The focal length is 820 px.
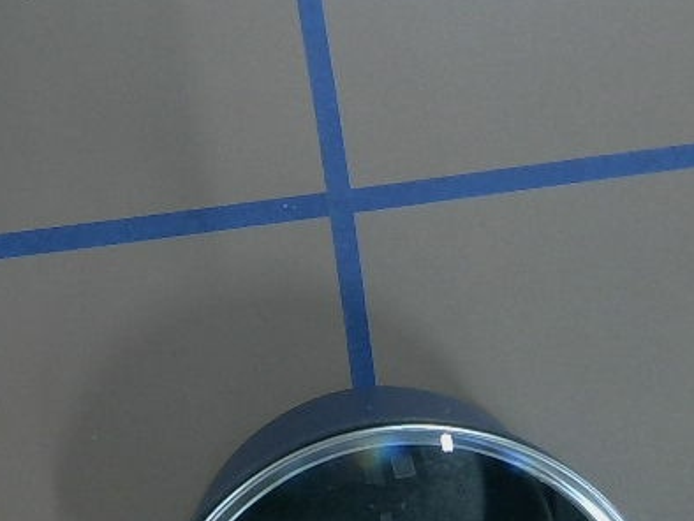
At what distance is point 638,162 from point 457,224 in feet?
0.270

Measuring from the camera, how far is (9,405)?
1.098 ft

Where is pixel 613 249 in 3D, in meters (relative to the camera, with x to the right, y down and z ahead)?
(0.114, -0.005, 0.349)

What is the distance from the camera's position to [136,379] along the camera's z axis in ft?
1.108

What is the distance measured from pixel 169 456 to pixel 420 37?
20.3 centimetres

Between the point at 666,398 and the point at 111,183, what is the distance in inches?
9.90

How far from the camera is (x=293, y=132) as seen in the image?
337 mm

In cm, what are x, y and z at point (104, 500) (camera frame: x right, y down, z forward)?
(-10.0, 9.9, 33.9)

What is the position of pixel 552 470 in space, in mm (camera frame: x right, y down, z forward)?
(65, 67, 260)

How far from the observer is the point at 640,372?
13.86 inches

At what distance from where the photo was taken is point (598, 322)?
13.77 inches

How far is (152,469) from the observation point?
0.340 metres

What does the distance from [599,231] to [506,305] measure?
5.1 centimetres

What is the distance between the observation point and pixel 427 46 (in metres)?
0.339

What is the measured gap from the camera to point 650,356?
352 millimetres

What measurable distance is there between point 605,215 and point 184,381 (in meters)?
0.190

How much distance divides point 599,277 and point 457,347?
0.068 meters

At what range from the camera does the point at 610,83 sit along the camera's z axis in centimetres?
34.5
